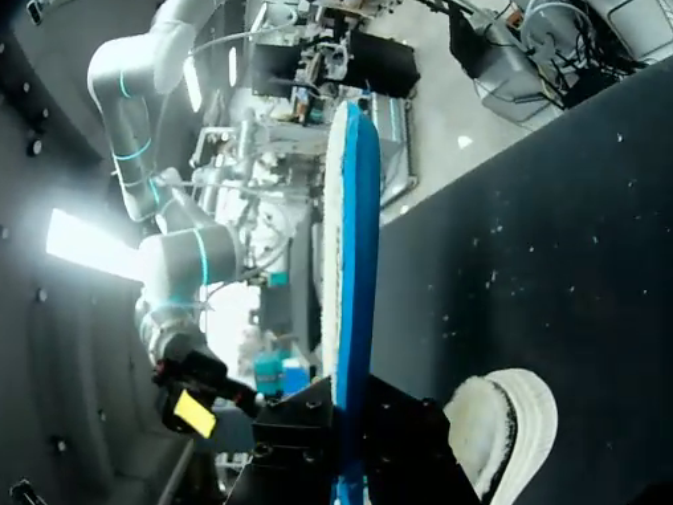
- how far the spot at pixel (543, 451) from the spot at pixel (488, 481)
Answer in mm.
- Approximately 48 millimetres.
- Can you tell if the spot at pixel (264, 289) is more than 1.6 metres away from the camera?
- yes
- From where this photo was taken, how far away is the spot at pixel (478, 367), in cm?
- 20.3 centimetres, roughly.
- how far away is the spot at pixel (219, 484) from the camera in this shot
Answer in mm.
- 3340 millimetres or so.
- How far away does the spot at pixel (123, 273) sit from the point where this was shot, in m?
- 2.194 metres from the camera.
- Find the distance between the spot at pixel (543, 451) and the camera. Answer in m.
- Looks like 0.111 metres.
